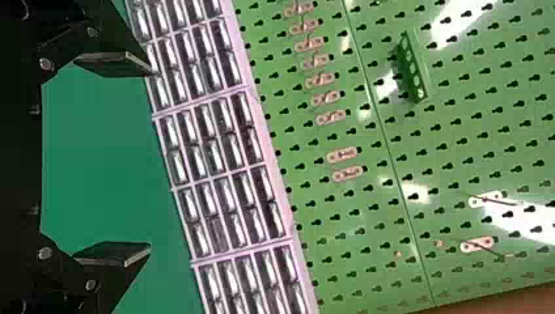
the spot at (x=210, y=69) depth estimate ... 24 inches
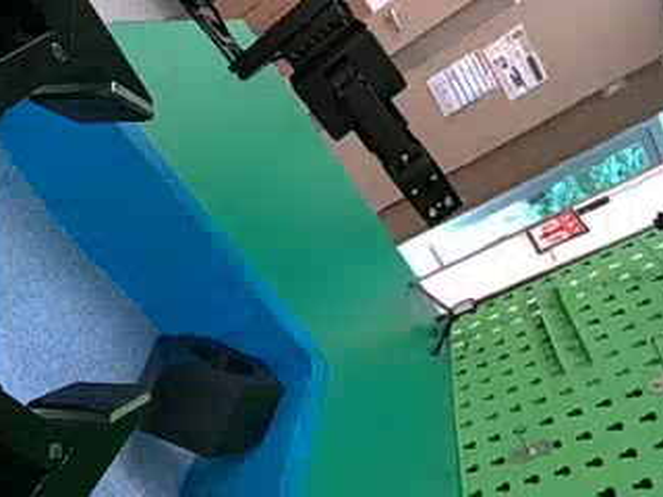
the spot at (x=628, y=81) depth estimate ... 81 inches
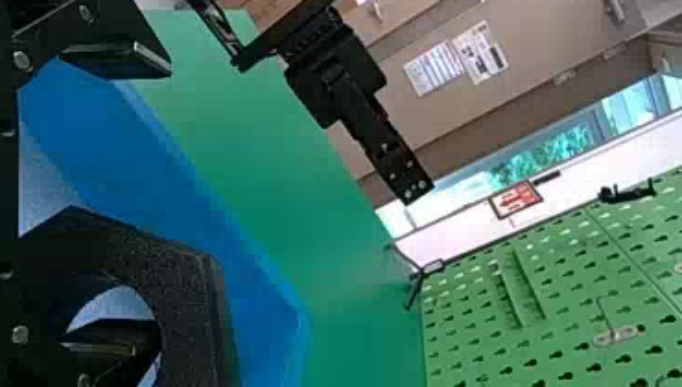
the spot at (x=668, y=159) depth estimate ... 45 inches
